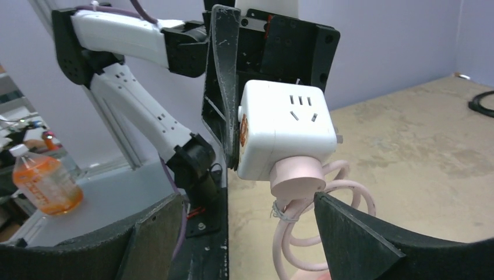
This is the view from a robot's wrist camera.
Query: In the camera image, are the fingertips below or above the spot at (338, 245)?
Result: above
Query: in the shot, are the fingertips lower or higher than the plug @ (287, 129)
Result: lower
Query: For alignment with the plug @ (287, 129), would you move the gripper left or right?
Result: right
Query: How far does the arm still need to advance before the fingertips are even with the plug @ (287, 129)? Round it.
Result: 3 centimeters
